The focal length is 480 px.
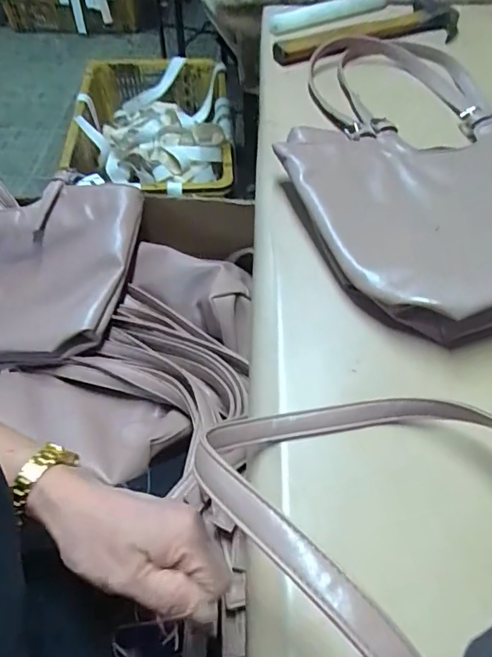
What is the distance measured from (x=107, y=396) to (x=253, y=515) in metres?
0.433

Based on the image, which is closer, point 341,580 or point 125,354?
point 341,580

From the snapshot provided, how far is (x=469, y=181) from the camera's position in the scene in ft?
1.723

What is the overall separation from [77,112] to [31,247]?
1.052 m

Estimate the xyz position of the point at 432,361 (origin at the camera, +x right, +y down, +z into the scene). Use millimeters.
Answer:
(161, 29, 413)

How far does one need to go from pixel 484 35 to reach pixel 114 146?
1.140 meters

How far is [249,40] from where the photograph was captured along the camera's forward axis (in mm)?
1089

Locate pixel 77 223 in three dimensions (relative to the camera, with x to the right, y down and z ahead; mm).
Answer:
(-247, -153, 710)

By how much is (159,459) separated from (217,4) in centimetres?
104.9

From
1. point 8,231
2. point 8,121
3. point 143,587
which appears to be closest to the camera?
point 143,587

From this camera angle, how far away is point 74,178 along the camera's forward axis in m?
0.746

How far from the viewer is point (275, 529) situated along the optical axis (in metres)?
0.225

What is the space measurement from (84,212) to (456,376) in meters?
0.562

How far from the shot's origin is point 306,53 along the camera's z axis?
28.90 inches

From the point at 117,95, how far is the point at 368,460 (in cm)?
194.1

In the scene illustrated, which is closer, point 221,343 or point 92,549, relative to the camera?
point 92,549

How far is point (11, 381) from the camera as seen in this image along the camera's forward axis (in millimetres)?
651

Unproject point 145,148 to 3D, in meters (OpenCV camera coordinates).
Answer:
(-0.299, -0.540, 1.451)

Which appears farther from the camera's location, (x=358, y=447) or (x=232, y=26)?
(x=232, y=26)

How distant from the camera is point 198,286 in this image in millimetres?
668

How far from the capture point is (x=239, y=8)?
103.4cm

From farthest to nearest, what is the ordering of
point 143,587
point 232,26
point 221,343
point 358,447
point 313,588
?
point 232,26, point 221,343, point 358,447, point 143,587, point 313,588

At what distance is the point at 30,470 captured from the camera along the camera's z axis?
12.07 inches
